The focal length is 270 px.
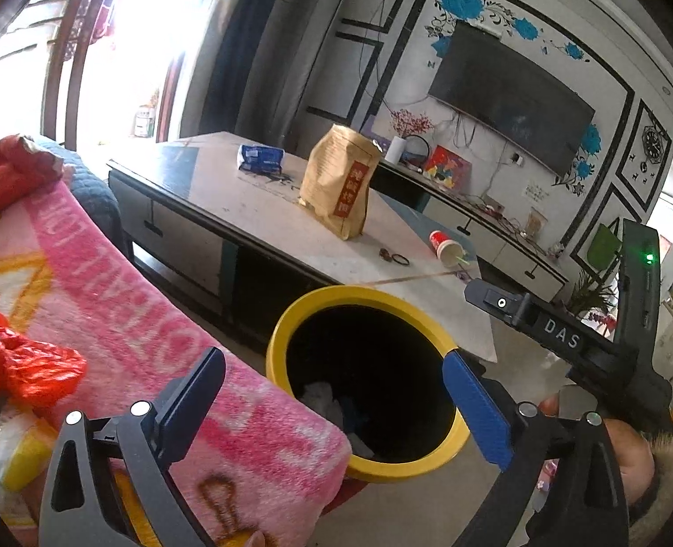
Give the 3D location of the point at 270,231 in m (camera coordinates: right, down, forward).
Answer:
(-0.148, -0.095, 0.603)

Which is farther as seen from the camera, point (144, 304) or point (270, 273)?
point (270, 273)

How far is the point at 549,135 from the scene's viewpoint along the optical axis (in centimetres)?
140.1

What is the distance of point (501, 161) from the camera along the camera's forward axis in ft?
5.597

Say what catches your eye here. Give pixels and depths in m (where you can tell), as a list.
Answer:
- tipped red cup (446, 249): 0.759 m
- red plastic bag (28, 372)
- brown paper bag (341, 184): 0.615 m
- yellow-rimmed black bin (363, 296): 0.399 m
- pink blanket (113, 305): 0.178 m
- blue packet (260, 158): 0.854 m

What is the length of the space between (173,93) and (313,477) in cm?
199.9

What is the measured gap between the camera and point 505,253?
1671 millimetres

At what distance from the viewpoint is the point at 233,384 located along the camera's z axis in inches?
6.97

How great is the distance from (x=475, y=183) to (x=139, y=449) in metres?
2.284

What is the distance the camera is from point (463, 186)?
1904 mm

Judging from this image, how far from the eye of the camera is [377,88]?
5.937ft

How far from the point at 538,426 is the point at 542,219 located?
2.401m

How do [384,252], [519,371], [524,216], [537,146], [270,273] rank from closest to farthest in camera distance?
[270,273]
[384,252]
[519,371]
[537,146]
[524,216]

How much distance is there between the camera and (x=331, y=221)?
2.228ft

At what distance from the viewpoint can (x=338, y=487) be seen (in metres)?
0.154

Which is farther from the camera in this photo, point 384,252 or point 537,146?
point 537,146

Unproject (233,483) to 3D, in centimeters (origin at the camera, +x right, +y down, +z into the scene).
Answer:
(-6.2, 12.7, 12.1)

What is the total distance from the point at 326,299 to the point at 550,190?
224.1cm
